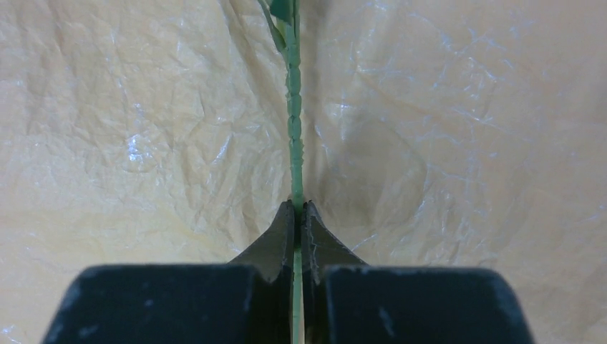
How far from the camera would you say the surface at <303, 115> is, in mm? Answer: It's about 136 mm away.
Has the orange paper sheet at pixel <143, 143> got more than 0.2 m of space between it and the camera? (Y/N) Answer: N
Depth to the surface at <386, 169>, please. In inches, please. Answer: Its depth is about 5.5 in.
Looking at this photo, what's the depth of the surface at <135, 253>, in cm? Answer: It's about 15.6 cm away.
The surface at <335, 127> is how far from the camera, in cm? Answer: 13.7 cm from the camera.
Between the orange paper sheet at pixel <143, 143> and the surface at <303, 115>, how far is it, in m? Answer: Approximately 0.074 m.
